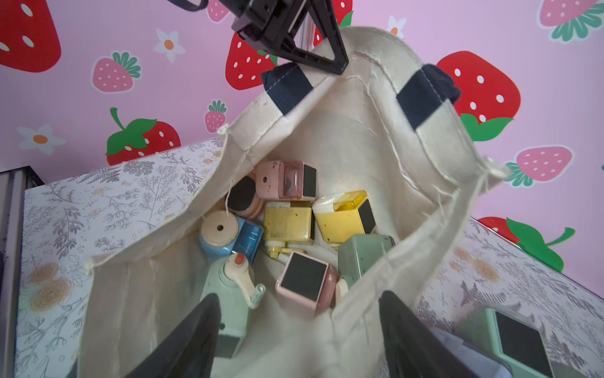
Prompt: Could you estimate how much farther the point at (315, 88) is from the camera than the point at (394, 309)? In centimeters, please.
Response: 11.9

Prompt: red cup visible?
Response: No

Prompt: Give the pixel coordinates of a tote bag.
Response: (359, 146)

